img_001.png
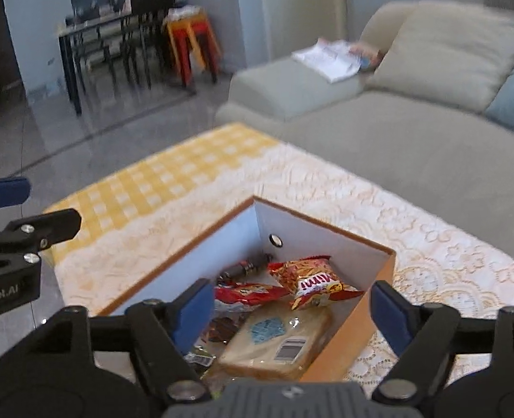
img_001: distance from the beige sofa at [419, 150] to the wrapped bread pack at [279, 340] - 57.5 cm
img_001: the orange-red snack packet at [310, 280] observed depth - 37.1 cm
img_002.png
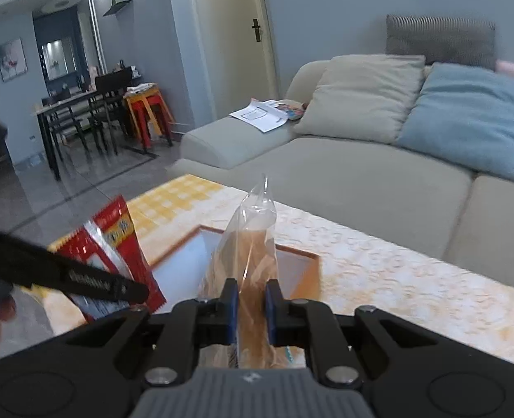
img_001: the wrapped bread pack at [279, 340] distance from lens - 37.2 cm
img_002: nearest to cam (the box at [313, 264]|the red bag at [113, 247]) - The red bag
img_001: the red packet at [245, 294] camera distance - 39.9 cm
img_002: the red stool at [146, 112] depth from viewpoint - 257.7 cm
